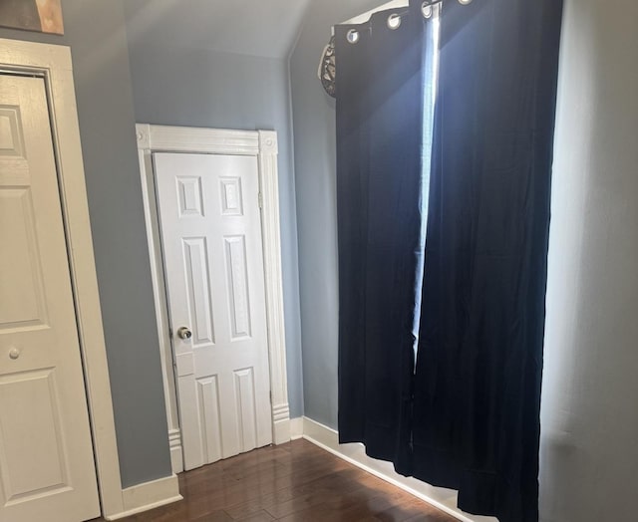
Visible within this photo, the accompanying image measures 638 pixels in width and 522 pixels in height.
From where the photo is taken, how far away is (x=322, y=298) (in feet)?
9.56

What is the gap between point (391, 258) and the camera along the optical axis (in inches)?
86.5

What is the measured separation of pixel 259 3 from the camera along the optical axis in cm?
254

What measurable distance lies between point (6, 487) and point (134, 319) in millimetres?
931

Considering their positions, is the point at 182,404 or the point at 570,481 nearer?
the point at 570,481

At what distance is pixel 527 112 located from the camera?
164cm

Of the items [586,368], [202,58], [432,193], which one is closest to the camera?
[586,368]

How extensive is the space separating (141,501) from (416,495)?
4.69 ft

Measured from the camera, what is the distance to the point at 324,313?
2.91m

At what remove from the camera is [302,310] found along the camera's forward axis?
3100mm

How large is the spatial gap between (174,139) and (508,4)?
68.7 inches

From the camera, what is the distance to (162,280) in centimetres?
262

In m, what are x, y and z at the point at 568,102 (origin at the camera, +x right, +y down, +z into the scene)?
(0.89, -0.57, 1.66)

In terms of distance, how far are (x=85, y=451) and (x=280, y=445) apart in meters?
1.23

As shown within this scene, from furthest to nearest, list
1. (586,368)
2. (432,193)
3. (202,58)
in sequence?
1. (202,58)
2. (432,193)
3. (586,368)

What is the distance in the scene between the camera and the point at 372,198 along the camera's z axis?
7.30ft

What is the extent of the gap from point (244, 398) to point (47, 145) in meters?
1.81

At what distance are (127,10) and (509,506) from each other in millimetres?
2815

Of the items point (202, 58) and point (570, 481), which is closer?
point (570, 481)

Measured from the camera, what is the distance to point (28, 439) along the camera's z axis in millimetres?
2160

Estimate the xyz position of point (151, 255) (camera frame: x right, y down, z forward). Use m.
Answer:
(-0.93, -0.03, 2.56)

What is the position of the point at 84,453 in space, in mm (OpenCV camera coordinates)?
(-1147, 942, 2271)
